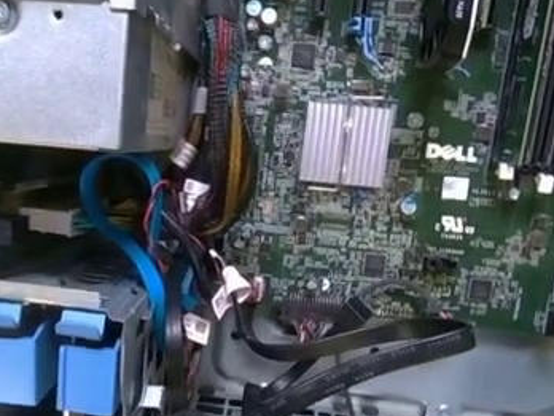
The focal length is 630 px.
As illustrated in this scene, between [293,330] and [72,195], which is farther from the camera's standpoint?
[293,330]

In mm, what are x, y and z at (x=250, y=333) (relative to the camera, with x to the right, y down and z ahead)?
(-15, 72, 356)

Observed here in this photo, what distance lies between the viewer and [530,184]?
33.2cm

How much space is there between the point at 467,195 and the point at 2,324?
0.801 ft

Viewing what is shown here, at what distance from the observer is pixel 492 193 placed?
0.348 m

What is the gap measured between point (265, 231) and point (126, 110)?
15.7 cm

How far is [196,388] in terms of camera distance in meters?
0.370

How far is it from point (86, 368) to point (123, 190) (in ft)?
0.335

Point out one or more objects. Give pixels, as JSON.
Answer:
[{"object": "black disk wire", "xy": [347, 370]}]

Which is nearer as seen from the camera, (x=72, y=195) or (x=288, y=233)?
(x=72, y=195)

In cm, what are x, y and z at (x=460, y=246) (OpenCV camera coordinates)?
(9.7, 2.1, 35.2)

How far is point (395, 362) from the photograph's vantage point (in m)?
0.198

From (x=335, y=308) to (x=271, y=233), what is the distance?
0.178ft

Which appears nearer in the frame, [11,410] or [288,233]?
[11,410]

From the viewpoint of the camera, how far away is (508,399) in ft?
1.231

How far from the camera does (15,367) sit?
0.218 metres

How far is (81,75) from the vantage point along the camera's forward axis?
0.199 metres

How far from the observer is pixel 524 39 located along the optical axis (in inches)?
12.85
